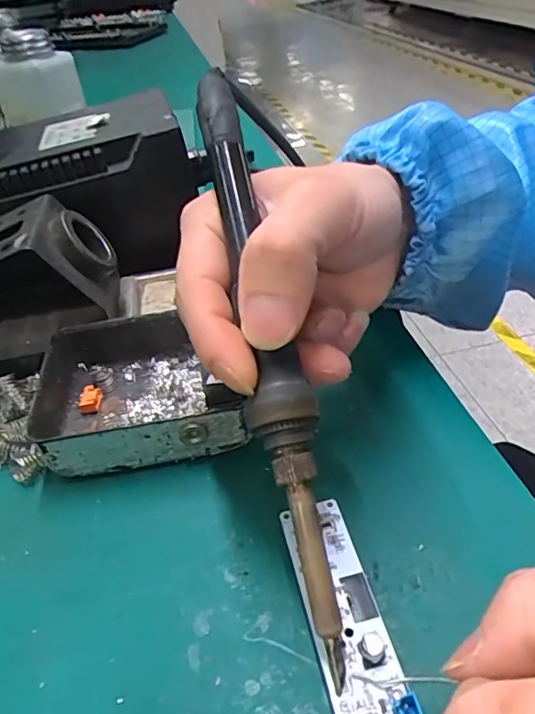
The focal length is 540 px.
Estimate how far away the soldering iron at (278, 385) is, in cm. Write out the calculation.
Edges: (239, 90), (337, 696)
True span across the view ≈ 19.4 cm
Apparent span = √((337 − 239)² + (696 − 90)²) = 614 px
Distance from the camera = focal length × true span / apparent span = 540 × 19.4 / 614 = 17.1 cm
